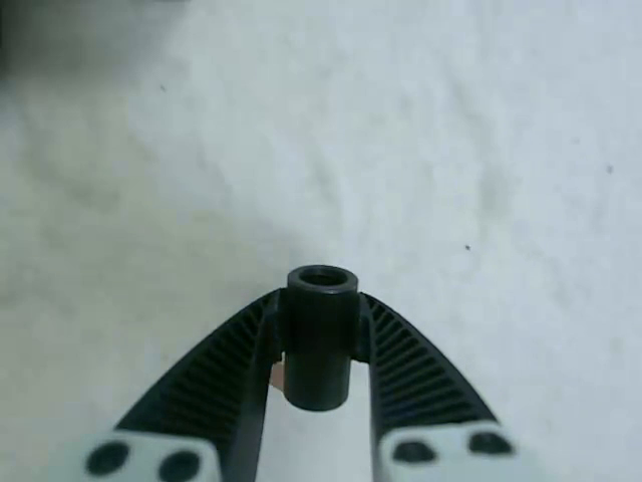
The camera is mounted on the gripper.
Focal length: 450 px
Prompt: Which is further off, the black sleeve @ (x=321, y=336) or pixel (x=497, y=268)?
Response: pixel (x=497, y=268)

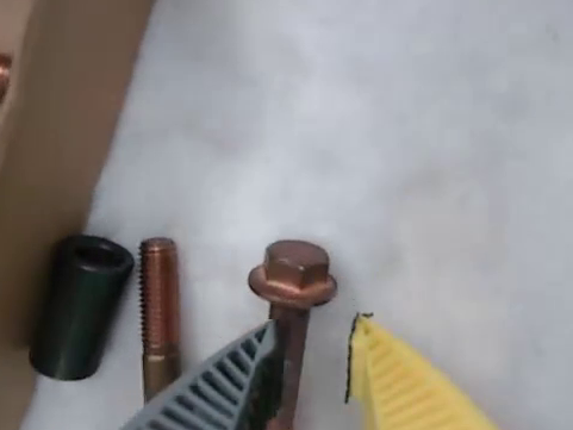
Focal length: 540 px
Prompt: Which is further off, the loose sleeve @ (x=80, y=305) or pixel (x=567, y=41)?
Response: the loose sleeve @ (x=80, y=305)

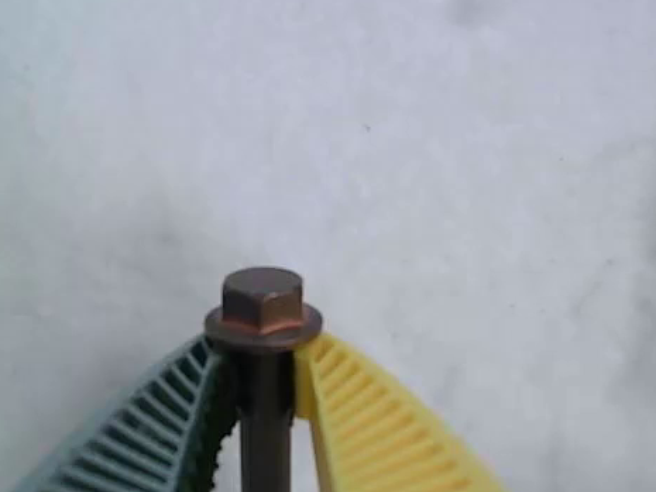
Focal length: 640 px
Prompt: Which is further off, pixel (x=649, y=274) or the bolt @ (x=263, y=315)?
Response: pixel (x=649, y=274)

